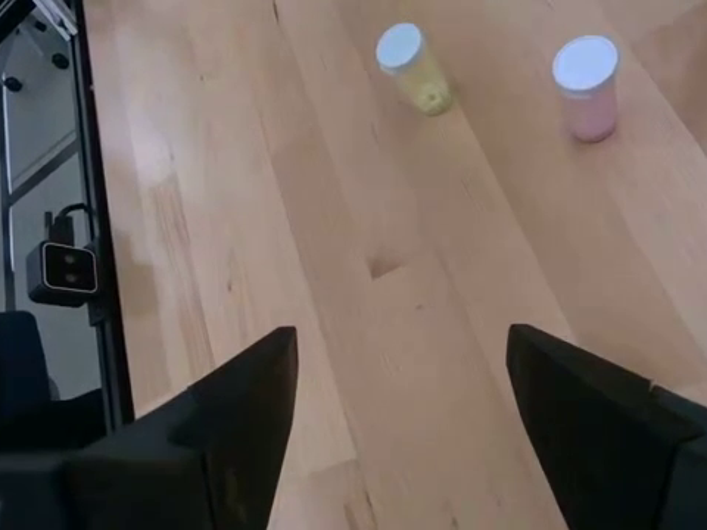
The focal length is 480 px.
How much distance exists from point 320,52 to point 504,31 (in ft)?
0.460

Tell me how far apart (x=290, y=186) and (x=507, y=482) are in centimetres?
23.7

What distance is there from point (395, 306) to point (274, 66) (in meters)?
0.227

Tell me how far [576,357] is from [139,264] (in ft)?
1.315

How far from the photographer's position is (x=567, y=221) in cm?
25.3

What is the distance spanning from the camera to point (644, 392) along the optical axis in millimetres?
71

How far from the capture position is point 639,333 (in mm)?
226

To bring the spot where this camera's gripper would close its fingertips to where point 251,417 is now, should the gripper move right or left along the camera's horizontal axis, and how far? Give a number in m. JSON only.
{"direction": "left", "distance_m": 0.028}

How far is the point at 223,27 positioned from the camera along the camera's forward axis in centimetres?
42.8

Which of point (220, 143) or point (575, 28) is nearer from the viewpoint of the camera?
point (575, 28)

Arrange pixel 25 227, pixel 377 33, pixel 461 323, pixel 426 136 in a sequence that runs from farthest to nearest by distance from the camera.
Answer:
pixel 25 227
pixel 377 33
pixel 426 136
pixel 461 323

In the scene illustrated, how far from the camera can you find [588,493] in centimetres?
7.6

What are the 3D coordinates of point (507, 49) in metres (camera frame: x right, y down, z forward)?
(0.095, -0.133, 0.290)

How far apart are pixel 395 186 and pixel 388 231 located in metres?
0.031

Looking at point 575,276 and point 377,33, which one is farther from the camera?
point 377,33

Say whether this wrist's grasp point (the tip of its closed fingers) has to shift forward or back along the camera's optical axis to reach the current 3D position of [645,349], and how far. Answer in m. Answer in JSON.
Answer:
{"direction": "forward", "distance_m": 0.115}

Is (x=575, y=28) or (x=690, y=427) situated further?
(x=575, y=28)

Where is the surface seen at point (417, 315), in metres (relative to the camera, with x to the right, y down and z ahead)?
(0.038, 0.030, 0.283)

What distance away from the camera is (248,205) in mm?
368

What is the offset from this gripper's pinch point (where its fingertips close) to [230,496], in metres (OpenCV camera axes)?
(-0.029, 0.014, -0.044)

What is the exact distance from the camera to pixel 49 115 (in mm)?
2382

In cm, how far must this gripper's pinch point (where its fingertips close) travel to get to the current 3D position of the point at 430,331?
17.2

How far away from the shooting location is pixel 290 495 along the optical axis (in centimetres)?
30.0

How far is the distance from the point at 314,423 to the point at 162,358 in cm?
15.0

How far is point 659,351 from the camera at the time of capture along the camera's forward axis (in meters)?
0.221

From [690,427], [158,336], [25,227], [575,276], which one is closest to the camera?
[690,427]

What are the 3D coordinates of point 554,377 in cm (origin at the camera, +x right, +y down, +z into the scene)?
(3.6, 2.0, 8.4)
